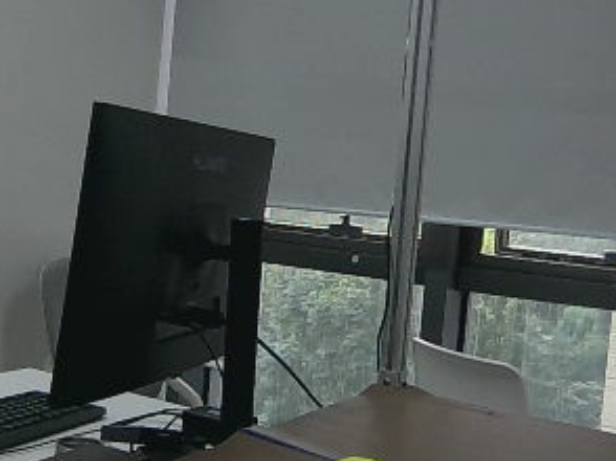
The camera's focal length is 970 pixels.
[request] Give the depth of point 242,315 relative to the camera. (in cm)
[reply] Around 117.6 centimetres
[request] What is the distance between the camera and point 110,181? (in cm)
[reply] Around 99.5 centimetres
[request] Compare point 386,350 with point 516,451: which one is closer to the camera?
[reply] Point 516,451
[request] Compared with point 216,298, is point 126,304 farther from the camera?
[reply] No
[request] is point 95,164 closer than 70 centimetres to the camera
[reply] No
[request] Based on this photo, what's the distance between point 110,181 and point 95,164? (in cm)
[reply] Around 3.4 centimetres
